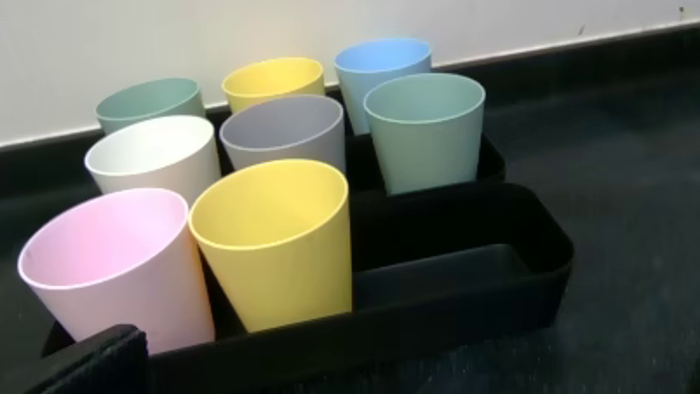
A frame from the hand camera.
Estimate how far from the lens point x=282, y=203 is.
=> 32.8 cm
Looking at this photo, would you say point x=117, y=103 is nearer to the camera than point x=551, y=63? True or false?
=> True
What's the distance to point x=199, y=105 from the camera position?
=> 44.9 cm
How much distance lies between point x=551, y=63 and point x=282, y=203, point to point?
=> 33.7 cm
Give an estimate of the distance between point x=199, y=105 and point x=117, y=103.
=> 6.8 cm
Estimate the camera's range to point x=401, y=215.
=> 34.7 cm
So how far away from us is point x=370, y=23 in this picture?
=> 51.4 cm
